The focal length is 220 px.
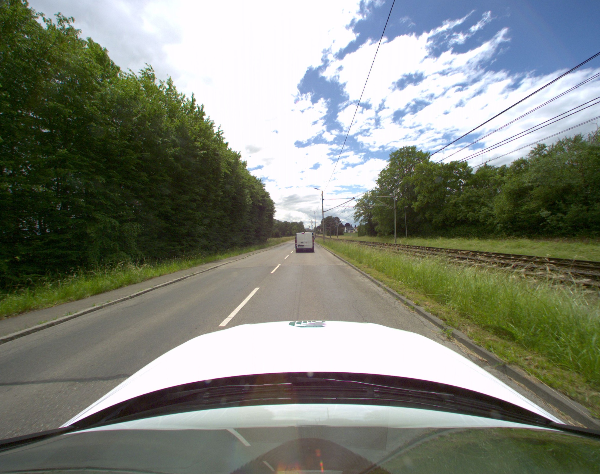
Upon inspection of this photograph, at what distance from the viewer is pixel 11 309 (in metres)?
5.49

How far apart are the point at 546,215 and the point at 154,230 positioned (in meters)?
30.7

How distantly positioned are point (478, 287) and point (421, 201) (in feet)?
118

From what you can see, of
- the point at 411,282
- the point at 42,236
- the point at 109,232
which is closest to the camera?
the point at 411,282

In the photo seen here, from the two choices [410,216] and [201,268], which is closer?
[201,268]

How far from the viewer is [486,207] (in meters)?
27.0

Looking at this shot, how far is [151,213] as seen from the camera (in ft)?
43.6

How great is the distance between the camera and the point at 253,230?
3818 centimetres

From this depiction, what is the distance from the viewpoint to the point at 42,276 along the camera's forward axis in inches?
325

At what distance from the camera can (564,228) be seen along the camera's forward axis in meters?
19.5

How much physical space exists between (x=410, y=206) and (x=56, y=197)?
42.8 metres

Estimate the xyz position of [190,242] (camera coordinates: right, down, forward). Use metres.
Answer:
(-9.27, 0.59, 18.35)

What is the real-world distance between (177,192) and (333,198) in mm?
23115

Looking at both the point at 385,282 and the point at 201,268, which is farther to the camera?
the point at 201,268

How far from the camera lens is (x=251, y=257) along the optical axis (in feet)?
59.6

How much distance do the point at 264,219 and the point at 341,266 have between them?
1314 inches

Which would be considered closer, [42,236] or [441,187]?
[42,236]

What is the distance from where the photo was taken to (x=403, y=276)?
6.69m

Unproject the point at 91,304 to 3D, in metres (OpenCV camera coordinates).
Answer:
(-5.49, 1.74, 5.79)

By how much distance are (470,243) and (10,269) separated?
29.6m

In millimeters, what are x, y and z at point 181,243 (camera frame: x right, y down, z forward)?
(-9775, 579, 17828)

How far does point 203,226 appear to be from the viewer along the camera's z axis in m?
20.6

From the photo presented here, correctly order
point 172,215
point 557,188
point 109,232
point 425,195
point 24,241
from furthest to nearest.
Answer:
1. point 425,195
2. point 557,188
3. point 172,215
4. point 109,232
5. point 24,241
